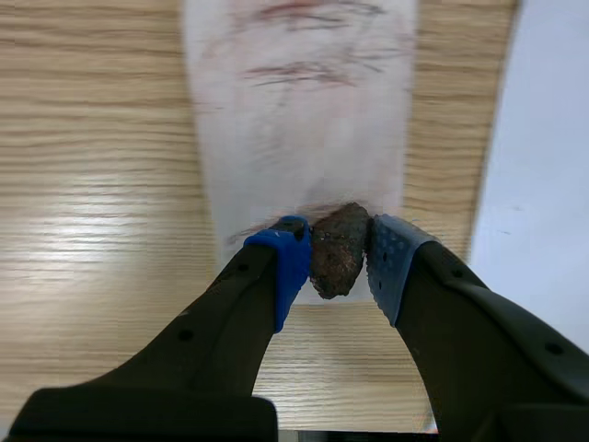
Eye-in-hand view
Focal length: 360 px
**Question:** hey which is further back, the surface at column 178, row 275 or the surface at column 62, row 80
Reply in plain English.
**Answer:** Of the surface at column 178, row 275 and the surface at column 62, row 80, the camera is farther from the surface at column 178, row 275.

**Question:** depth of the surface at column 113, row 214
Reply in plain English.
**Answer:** The surface at column 113, row 214 appears at a camera distance of 130 mm.

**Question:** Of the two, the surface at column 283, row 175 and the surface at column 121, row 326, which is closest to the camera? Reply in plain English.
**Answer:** The surface at column 283, row 175 and the surface at column 121, row 326 differ in depth, and the closer of them is the surface at column 283, row 175.

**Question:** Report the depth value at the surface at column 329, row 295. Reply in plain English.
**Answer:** The z-distance from the camera to the surface at column 329, row 295 is 142 mm.

